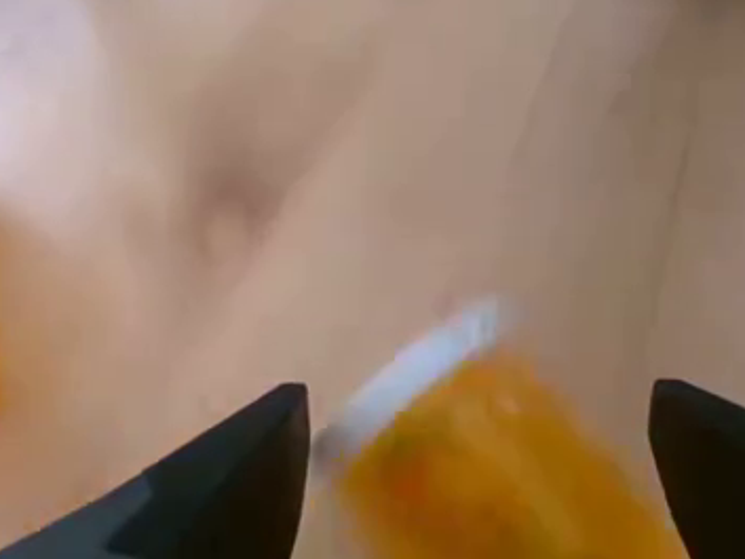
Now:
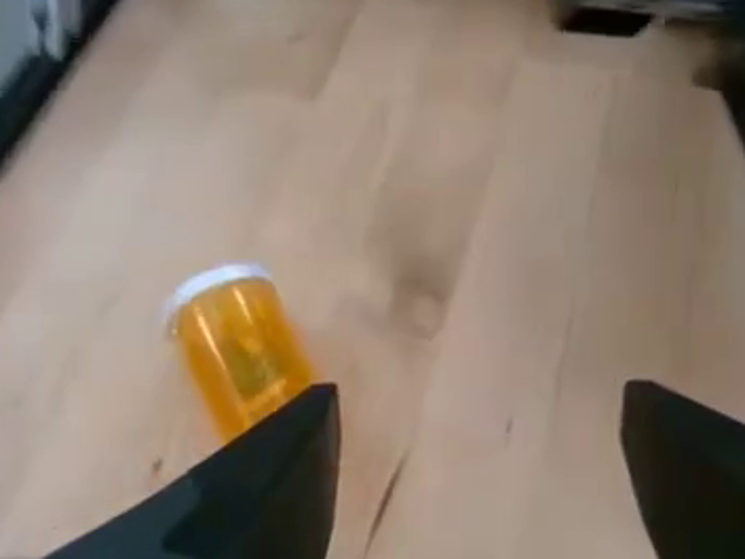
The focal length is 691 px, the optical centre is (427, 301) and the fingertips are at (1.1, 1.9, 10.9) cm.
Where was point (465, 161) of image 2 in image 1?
[347, 40]
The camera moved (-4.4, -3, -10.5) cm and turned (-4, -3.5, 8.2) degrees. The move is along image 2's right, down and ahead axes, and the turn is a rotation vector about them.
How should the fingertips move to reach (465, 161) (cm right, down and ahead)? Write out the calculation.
In image 1: (347, 40)
Lens distortion: small
With the camera's turn undone = (347, 40) rotated by (4, 3.5, -8.2) degrees = (347, -3)
Shift in y = -3 - 161 = -164 px
Pixels from centre = -3 - 301 = -304 px
Depth = (focal length * move down - pixels from centre * move ahead) / shift = (691 * (-3) - (-304) * (-10.5)) / (-164) = (-2073 - 3192) / (-164) = -5265 / (-164) = 32.1 cm
Right of the camera = (x - centre x) * depth / focal length = (465 - 427) * 32.1 / 691 = 1.8 cm
Down from the camera = (y - centre y) * depth / focal length = (161 - 301) * 32.1 / 691 = -6.5 cm
Offset = (right, down, depth) - fingertips = (1.8, -6.5, 32.1) - (1.1, 1.9, 10.9) = (0.7, -8.4, 21.2) cm
Between the fingers? no
